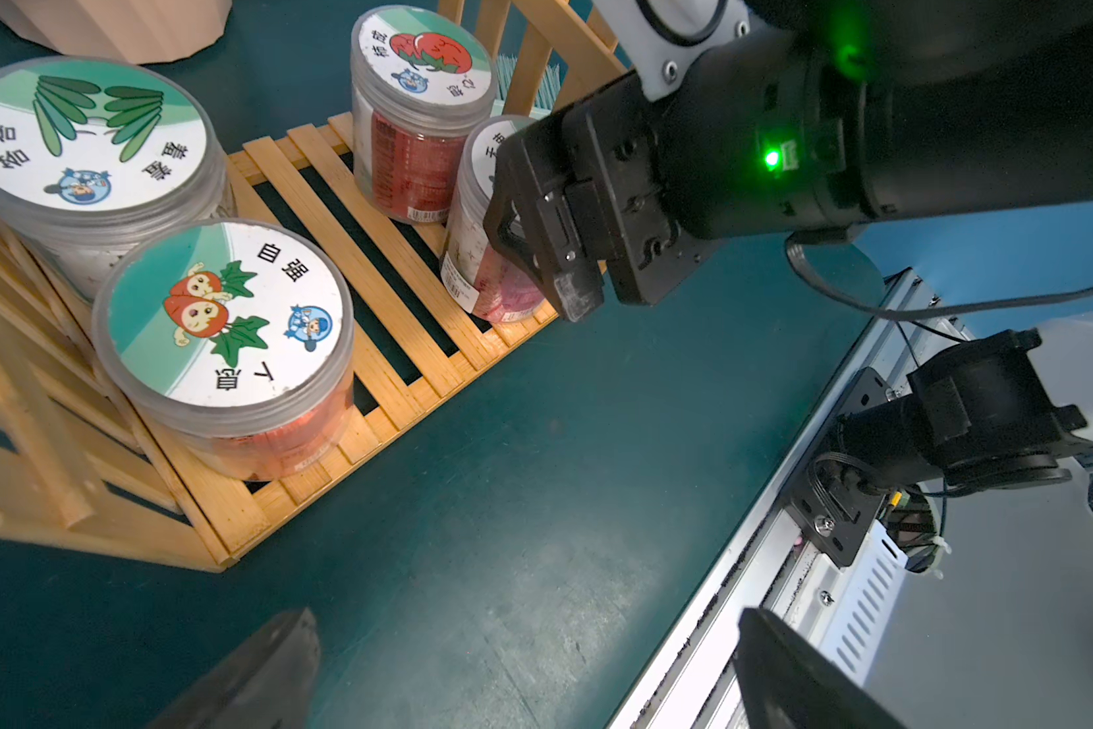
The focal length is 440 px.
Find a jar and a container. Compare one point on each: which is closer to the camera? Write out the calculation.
Jar: at (83, 147), depth ≈ 16.9 cm
Container: at (425, 82), depth ≈ 23.9 cm
Compare the depths: 16.9 < 23.9
Closer to the camera: jar
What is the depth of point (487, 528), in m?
0.267
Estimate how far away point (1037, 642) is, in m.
0.379
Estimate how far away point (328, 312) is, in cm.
17.2
